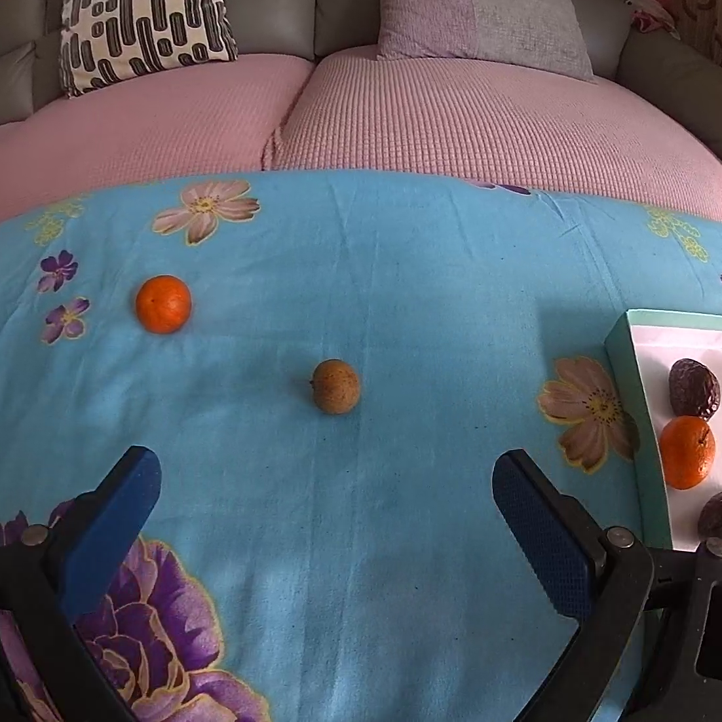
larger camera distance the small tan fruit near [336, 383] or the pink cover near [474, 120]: the pink cover
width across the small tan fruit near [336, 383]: 0.9 in
